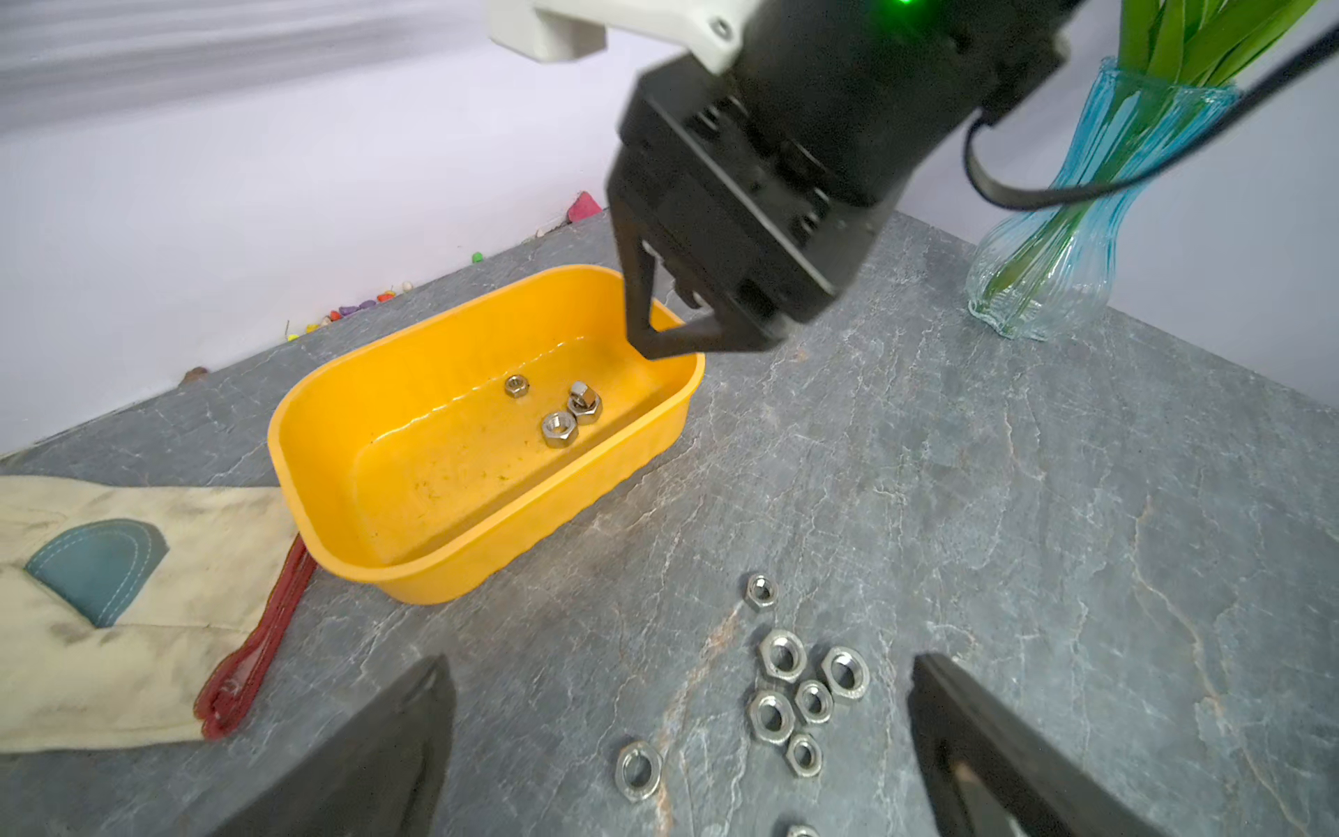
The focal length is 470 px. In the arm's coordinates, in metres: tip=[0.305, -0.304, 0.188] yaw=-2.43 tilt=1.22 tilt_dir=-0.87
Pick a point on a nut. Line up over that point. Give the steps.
Nut: at (769, 707)
Going straight down, the gripper lands at: (661, 796)
Offset right in the picture ≈ 0.056 m
Offset up in the picture ≈ 0.035 m
Picture right, in the arm's axes = (cos(yaw), sin(yaw)) = (cos(-2.43), sin(-2.43)) = (-0.757, -0.653)
Picture up, in the arm's axes = (-sin(yaw), cos(yaw)) = (0.653, -0.757)
Move = offset right × picture right + offset up × picture up = 0.056 × (-0.757, -0.653) + 0.035 × (0.653, -0.757) = (-0.020, -0.063) m
New position = tip + move = (0.305, -0.304) + (-0.020, -0.063) = (0.285, -0.367) m
Distance to move = √((-0.020)² + (-0.063)²) = 0.066 m
Lined up before moving (within 0.02 m)? 0.066 ≥ 0.02, so no
